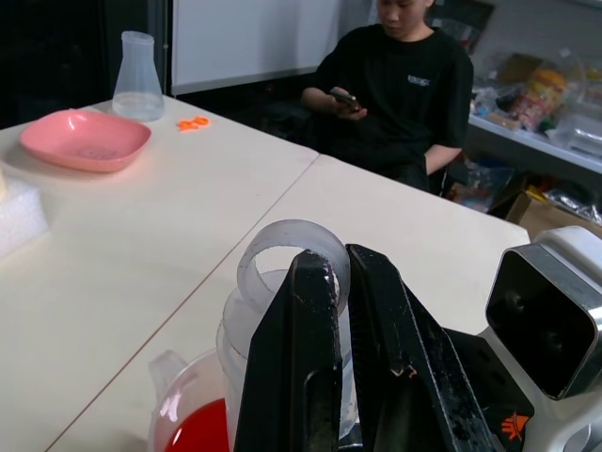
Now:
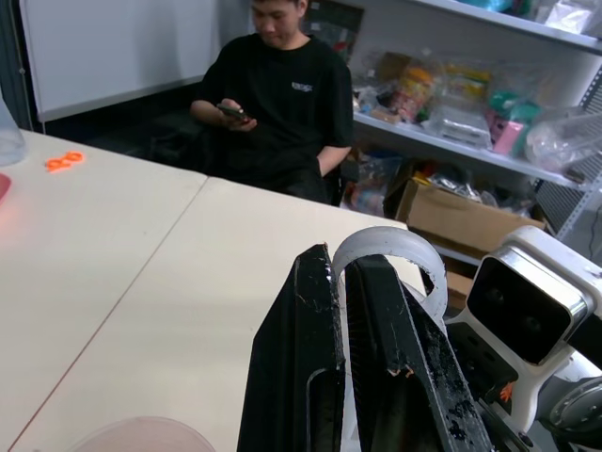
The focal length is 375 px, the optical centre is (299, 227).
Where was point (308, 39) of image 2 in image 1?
[431, 31]
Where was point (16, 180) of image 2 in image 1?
[154, 134]
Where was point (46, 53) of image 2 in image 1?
[187, 32]
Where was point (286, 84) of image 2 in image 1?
[402, 76]
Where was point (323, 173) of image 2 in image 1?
[428, 172]
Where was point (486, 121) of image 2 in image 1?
out of view
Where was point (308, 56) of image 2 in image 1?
[430, 50]
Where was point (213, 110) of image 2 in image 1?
[324, 97]
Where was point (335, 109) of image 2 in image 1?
[451, 106]
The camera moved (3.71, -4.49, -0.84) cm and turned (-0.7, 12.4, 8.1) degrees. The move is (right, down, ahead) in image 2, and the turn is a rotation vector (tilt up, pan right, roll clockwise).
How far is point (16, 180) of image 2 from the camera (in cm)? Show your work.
Same point in image 1: (154, 134)
Lens distortion: small
With the camera's turn undone = (154, 134) rotated by (0.7, -12.4, -8.1) degrees = (36, 148)
Shift in y = 148 - 180 = -32 px
Pixels from centre = 148 - 227 = -79 px
Depth = (focal length * move down - pixels from centre * move ahead) / shift = (375 * (-4.49) - (-79) * (-0.84)) / (-32) = (-1683.75 - 66.36) / (-32) = -1750.11 / (-32) = 54.7 cm
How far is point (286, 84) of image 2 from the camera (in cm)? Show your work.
Same point in image 1: (402, 76)
Lens distortion: small
With the camera's turn undone = (402, 76) rotated by (0.7, -12.4, -8.1) degrees = (297, 68)
Shift in y = 68 - 84 = -16 px
Pixels from centre = 68 - 227 = -159 px
Depth = (focal length * move down - pixels from centre * move ahead) / shift = (375 * (-4.49) - (-159) * (-0.84)) / (-16) = (-1683.75 - 133.56) / (-16) = -1817.31 / (-16) = 113.6 cm
